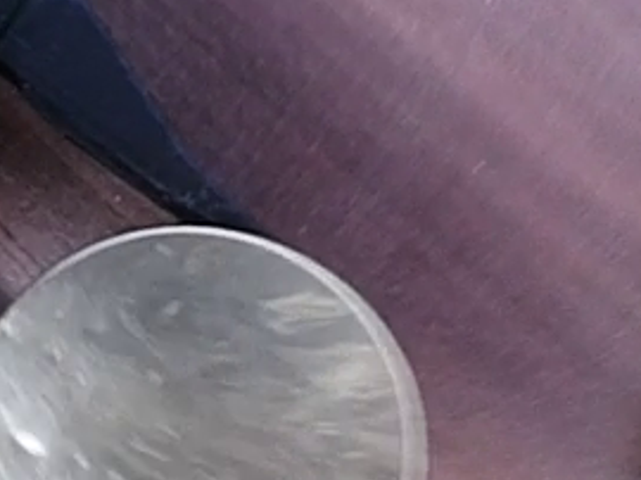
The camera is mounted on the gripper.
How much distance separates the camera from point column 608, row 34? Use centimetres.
23.2
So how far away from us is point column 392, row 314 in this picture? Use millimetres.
214
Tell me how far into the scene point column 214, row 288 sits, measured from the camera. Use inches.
5.5
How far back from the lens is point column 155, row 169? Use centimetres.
14.9
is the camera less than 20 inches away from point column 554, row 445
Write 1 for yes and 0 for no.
1
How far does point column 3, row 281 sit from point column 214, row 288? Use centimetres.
8.4
